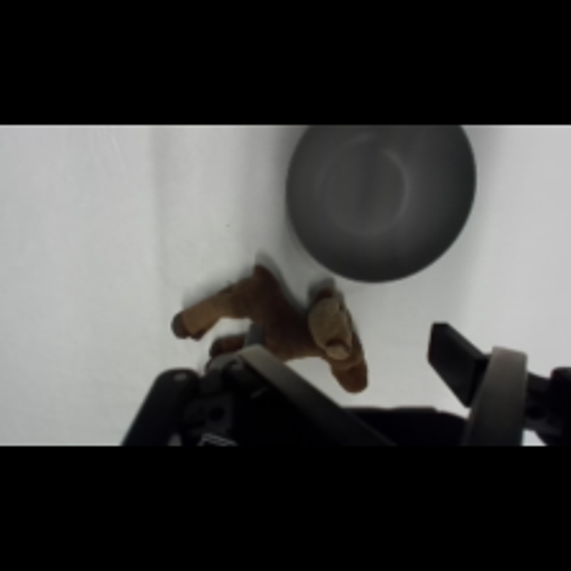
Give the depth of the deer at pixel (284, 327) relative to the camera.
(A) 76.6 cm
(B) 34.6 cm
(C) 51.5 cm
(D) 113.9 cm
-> B
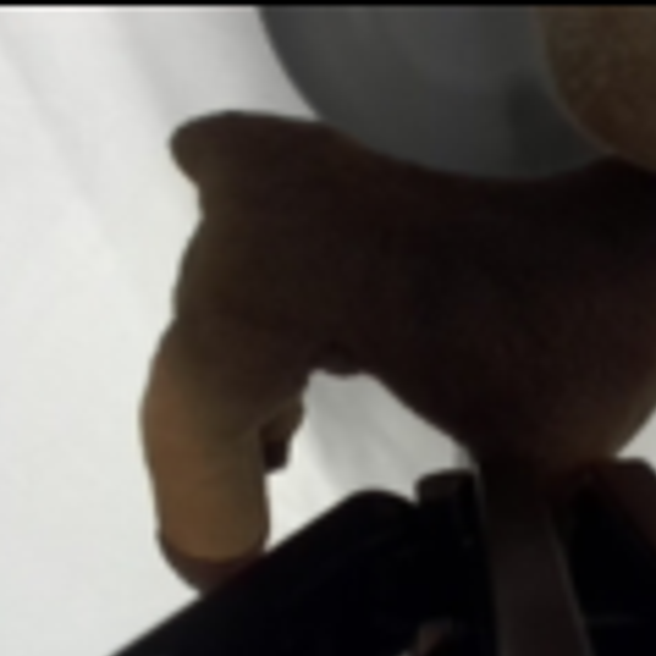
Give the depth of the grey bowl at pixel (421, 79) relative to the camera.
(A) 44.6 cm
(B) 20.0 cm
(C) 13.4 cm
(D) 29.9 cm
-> D
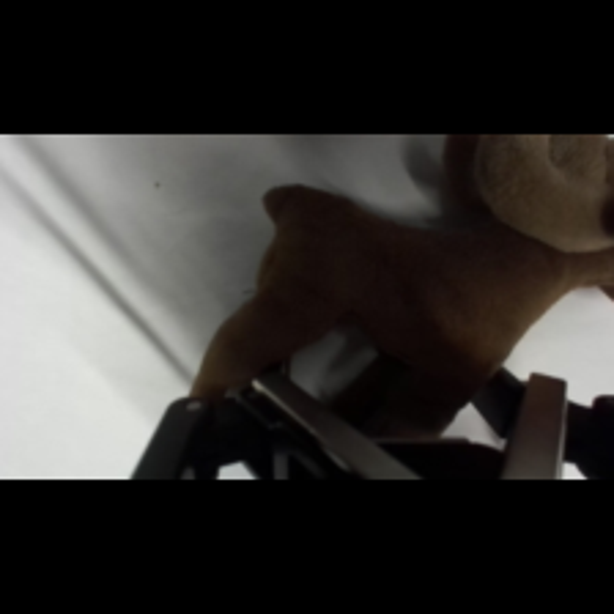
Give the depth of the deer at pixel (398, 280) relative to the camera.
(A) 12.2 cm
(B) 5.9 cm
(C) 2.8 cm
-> A
